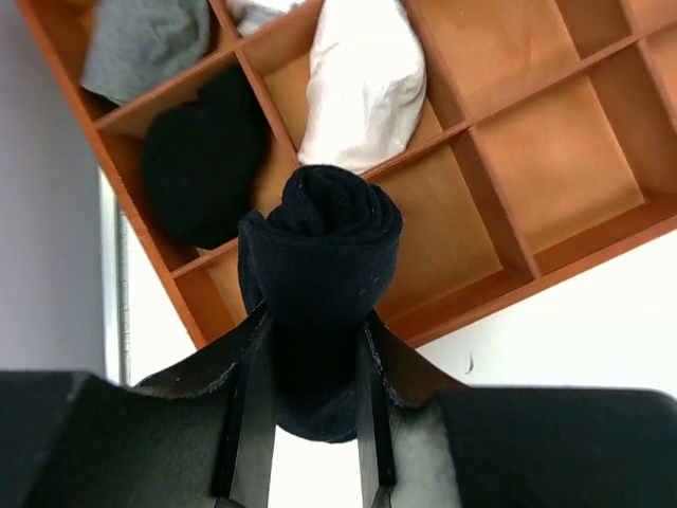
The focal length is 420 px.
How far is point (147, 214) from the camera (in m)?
0.22
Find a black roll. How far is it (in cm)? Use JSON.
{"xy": [201, 153], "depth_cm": 21.6}
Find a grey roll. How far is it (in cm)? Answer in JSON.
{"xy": [143, 42], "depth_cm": 20.5}
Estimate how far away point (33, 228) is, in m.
0.24
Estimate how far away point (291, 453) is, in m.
0.27
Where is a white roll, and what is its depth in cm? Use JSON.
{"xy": [365, 86], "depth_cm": 19.5}
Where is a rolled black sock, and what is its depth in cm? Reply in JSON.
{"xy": [323, 249], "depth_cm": 10.5}
